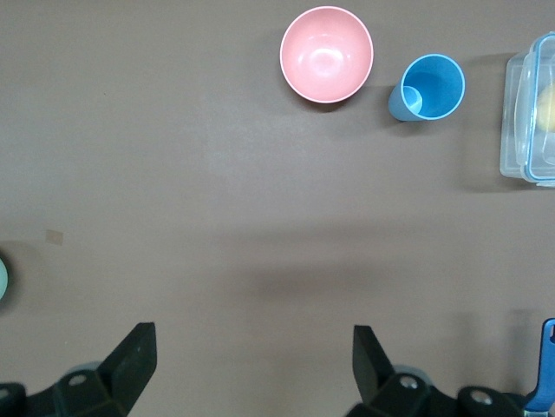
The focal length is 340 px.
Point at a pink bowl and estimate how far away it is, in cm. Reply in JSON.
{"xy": [326, 52], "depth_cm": 52.4}
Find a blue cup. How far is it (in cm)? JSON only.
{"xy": [428, 93], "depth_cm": 51.1}
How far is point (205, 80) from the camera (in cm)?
54.7
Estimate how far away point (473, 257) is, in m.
0.57
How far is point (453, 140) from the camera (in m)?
0.55
